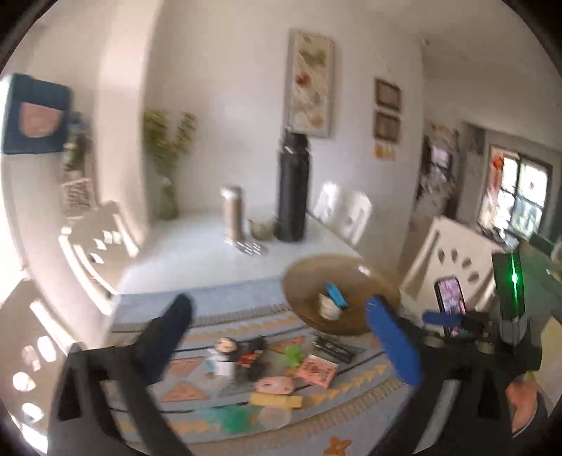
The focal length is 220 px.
Question: farther from camera: the surface at (355, 401) or the surface at (163, 238)?
Answer: surface at (163, 238)

Question: For the surface at (403, 81) and the surface at (125, 190), which is farther from the camera?
Answer: surface at (403, 81)

Question: Quick one: depth of the surface at (454, 252)? In inches, please. Digits only.
Answer: 24.3

Question: From the camera's viewpoint, is the surface at (409, 96) closer in than the surface at (279, 267)?
Answer: No.

Question: How far is the surface at (409, 96) located from the surface at (355, 401)? In inches, please. Digits only.
Answer: 71.7

Question: Distance, the surface at (454, 252) to the surface at (403, 81)? In inches, please. Digits only.
Answer: 52.0

Question: What distance separates the surface at (163, 238) from the surface at (279, 267)? In inches, please. Digits only.
Answer: 18.6

